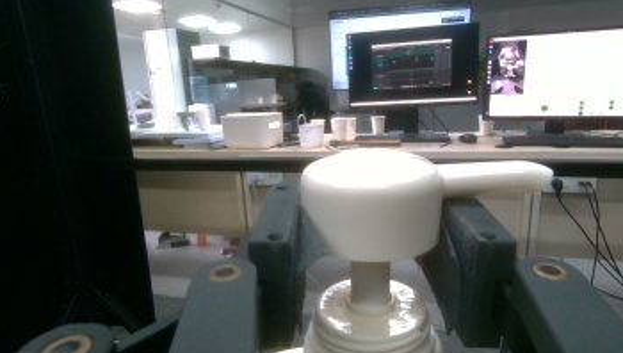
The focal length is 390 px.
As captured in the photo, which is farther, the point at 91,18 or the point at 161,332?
the point at 91,18

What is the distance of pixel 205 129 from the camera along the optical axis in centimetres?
190.6

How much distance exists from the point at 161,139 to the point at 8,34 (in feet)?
2.57

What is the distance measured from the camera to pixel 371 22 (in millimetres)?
3233

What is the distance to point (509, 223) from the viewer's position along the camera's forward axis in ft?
4.72

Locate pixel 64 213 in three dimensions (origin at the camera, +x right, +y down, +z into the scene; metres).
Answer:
(-0.807, 0.120, 1.302)

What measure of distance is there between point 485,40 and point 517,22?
9.570ft

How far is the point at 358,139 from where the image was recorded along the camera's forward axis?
1.70 metres

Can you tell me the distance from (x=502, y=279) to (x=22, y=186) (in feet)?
4.92

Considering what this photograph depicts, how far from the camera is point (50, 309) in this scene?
1.35 metres

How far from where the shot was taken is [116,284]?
4.732 feet

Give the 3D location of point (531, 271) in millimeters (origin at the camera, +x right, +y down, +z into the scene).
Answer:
(40, 17, 68)

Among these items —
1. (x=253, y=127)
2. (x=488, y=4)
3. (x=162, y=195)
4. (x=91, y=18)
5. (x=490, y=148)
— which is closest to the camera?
(x=91, y=18)

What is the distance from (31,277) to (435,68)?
1704 mm

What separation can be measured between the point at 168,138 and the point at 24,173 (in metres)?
0.69

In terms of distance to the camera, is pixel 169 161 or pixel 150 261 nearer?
pixel 169 161

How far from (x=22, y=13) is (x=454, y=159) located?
134.6 centimetres

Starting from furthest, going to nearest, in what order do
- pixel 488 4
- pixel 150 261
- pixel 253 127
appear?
pixel 488 4
pixel 150 261
pixel 253 127

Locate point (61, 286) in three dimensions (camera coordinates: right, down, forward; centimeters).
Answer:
(-87.2, 38.3, 138.1)

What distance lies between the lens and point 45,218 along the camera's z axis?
131.7cm

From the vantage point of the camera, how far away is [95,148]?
4.281 feet

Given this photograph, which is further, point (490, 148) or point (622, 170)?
point (490, 148)

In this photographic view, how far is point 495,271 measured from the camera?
2.86 inches
